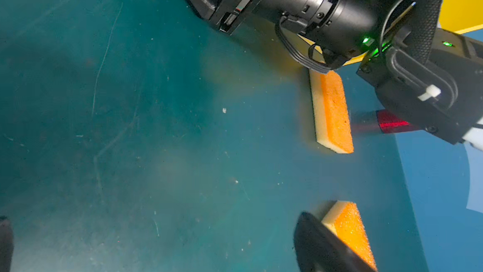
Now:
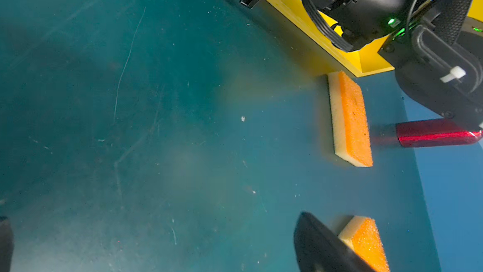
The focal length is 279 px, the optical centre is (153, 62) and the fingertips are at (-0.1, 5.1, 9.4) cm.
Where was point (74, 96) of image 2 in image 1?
[50, 93]
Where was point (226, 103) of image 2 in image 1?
[208, 96]
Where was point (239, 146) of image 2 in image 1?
[221, 137]
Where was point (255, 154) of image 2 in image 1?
[237, 145]
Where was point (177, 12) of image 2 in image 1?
[156, 7]
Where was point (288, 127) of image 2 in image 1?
[269, 118]
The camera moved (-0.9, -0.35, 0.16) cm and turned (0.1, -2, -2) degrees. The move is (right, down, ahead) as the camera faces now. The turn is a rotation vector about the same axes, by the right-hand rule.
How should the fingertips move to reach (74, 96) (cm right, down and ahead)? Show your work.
Same point in image 1: (50, 93)
Lens distortion: small
Corrected for the turn = (50, 93) rotated by (-0.1, 2, 2) degrees = (60, 90)
Shift in x = 60 − 74 = -14 px
Pixels from centre = 60 − 153 = -93 px
Depth = (focal length × move right − pixels from centre × move ahead) / shift = (279 × (-0.9) − (-93) × 0.16) / (-14) = (-251.1 − (-14.88)) / (-14) = -236.22 / (-14) = 16.9 cm
Right of the camera ≈ -4.8 cm
Down from the camera ≈ 1.9 cm
From the fingertips = (right, down, depth) − fingertips = (-4.8, 1.9, 16.9) − (-0.1, 5.1, 9.4) = (-4.7, -3.2, 7.5) cm
Between the fingers? no
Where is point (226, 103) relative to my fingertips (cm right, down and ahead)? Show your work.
Same point in image 1: (208, 96)
Lens distortion: small
Corrected for the turn = (208, 96) rotated by (-0.1, 2, 2) degrees = (217, 99)
Shift in x = 217 − 226 = -9 px, too small to triangulate
Depth ≈ 25.3 cm
Right of the camera ≈ 6.7 cm
Down from the camera ≈ 3.5 cm
From the fingertips = (right, down, depth) − fingertips = (6.7, 3.5, 25.3) − (-0.1, 5.1, 9.4) = (6.8, -1.6, 15.9) cm
Between the fingers? no
